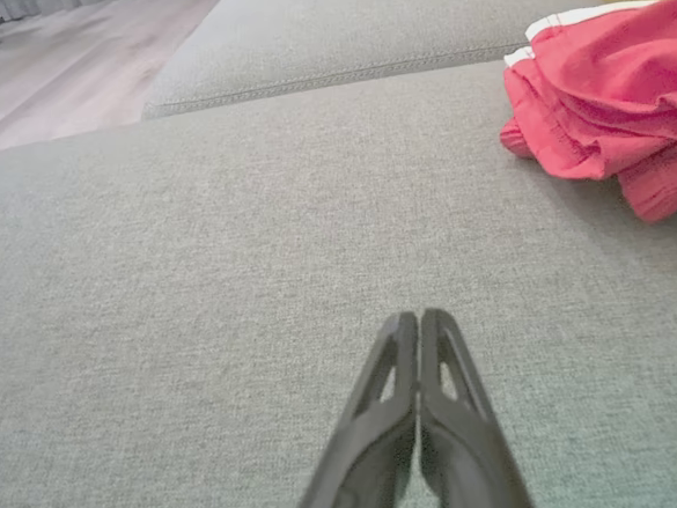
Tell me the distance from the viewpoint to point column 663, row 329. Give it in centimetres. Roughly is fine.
17 centimetres.
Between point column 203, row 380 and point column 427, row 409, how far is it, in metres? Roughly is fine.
0.14 metres.
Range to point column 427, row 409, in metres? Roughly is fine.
0.08 metres.
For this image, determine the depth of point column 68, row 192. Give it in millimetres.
342 millimetres.
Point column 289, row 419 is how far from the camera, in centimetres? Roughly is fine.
18 centimetres.
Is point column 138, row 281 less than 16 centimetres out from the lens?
No.
